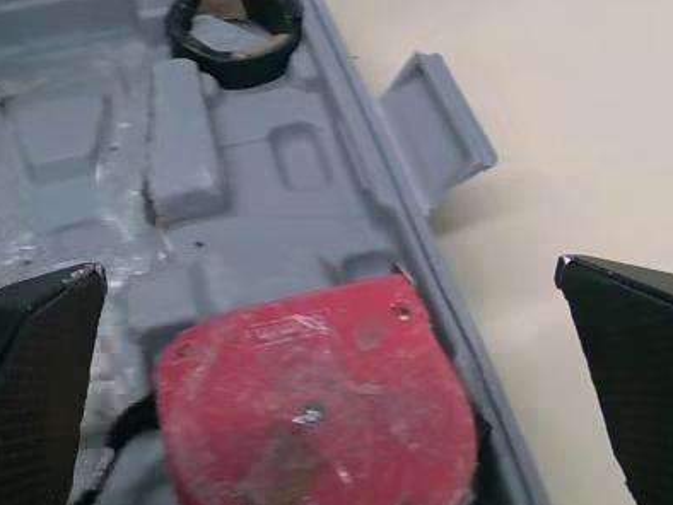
the surface at (139, 427) distance from lens (cm) = 14
the surface at (304, 342) or the surface at (175, 5) in front = surface at (304, 342)
the surface at (108, 74) distance from lens (cm) = 21
more distant of the surface at (99, 65) / the surface at (386, 413) = surface at (99, 65)
est. distance the surface at (108, 74) to the surface at (386, 413) (cm) = 14
the surface at (193, 241) camera range (cm) = 17
estimated 3D distance, the surface at (175, 5) to the surface at (139, 427) (cm) = 14
